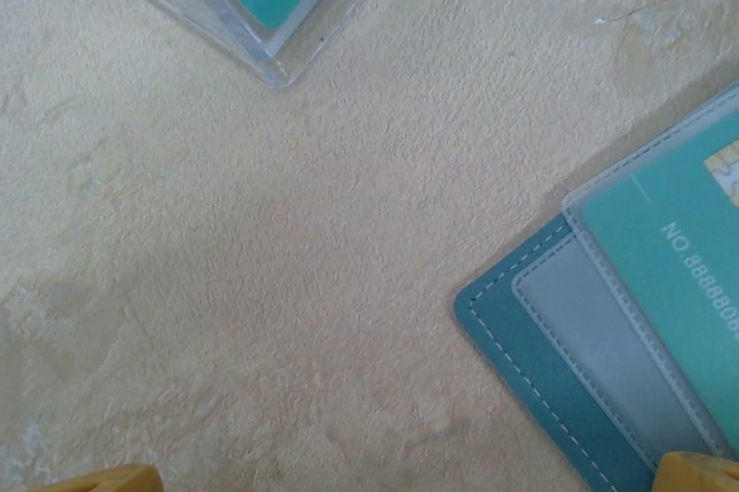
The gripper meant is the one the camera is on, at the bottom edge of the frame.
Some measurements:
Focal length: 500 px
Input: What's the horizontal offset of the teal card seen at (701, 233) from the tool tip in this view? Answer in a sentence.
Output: I'd say 5.7 cm right.
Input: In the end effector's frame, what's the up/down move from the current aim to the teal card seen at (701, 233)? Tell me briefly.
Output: Target offset 4.2 cm up.
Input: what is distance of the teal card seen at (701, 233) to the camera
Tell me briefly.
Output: 9.4 cm or so.
